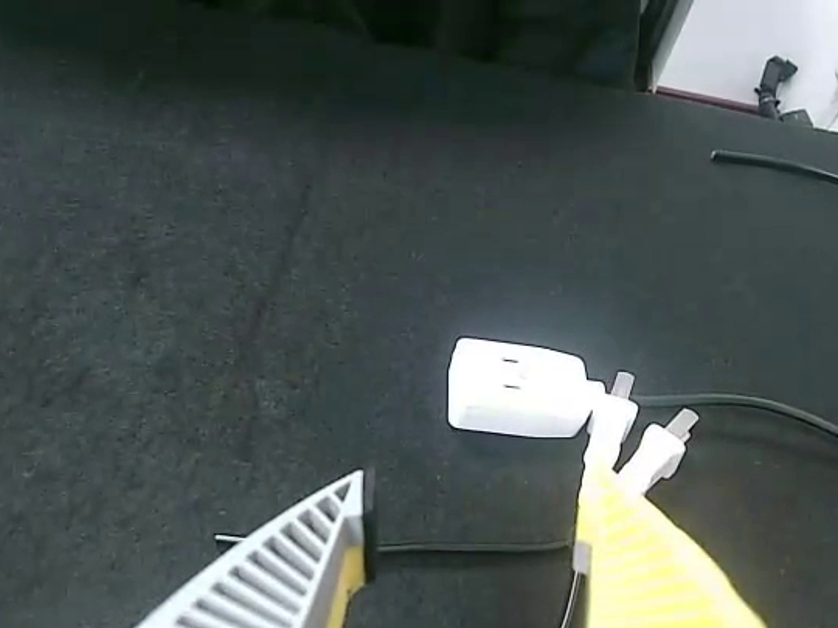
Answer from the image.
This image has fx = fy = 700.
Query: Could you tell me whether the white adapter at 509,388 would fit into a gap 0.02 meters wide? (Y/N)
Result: N
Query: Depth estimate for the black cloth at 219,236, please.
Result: approximately 0.297 meters
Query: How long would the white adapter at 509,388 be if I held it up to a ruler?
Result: approximately 0.053 meters
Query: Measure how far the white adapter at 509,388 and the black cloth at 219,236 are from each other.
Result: approximately 0.141 meters
